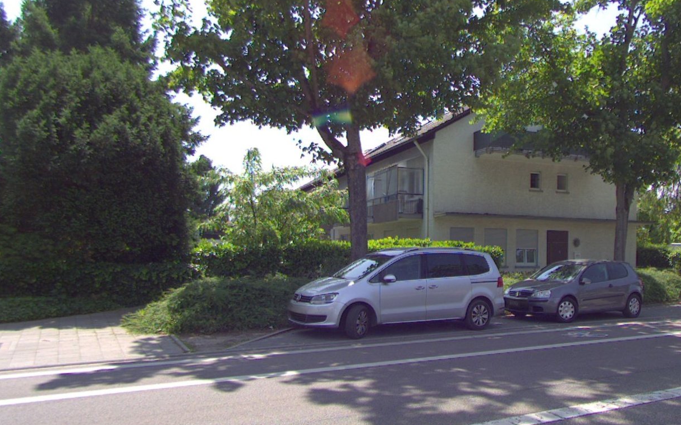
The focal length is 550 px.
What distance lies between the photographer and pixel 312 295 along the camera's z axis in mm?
10461

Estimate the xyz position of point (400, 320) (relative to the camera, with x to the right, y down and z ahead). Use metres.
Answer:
(1.34, 2.32, 12.15)

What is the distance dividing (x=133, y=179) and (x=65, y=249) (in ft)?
14.4

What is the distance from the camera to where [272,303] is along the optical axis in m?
12.1

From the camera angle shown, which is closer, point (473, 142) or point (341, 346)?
point (341, 346)

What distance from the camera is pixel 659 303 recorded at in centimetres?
1653

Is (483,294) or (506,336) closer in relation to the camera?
(506,336)

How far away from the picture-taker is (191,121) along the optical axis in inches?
1184

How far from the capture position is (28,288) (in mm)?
13726

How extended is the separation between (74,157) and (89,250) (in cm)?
248

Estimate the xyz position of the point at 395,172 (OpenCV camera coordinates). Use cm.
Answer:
(289, -197, 2848)

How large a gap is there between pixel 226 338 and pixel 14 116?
812 cm

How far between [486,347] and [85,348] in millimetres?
6399

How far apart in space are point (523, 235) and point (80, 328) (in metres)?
20.8

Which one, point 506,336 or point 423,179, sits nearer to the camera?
point 506,336

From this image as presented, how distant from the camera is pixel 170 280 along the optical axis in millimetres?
15191

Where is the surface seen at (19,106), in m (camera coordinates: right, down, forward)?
(-7.73, -2.44, 14.18)

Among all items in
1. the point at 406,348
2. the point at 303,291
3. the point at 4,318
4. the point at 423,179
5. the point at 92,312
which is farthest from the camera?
the point at 423,179

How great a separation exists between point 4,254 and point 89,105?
392cm

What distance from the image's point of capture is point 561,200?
1060 inches

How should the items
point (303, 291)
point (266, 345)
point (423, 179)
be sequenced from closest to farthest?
point (266, 345) → point (303, 291) → point (423, 179)

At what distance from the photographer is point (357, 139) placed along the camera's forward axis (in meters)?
14.3

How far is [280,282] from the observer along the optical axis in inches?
501
